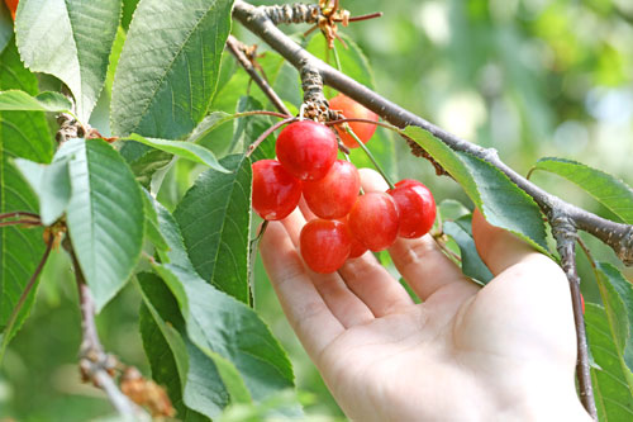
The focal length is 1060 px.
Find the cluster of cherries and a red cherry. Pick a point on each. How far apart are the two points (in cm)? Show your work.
Cluster of cherries: pixel (336, 197), depth ≈ 39.6 cm
Red cherry: pixel (307, 150), depth ≈ 37.7 cm
Difference across the image ≈ 2.0 cm
Depth difference = 39.6 - 37.7 = 1.9 cm
Straight-line distance = √(difference across the image² + depth difference²) = √(2.0² + 1.9²) = 2.8 cm
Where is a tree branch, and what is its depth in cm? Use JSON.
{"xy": [576, 300], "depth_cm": 39.7}
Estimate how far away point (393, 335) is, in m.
0.432
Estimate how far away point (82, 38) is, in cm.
36.8
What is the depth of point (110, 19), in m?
0.373
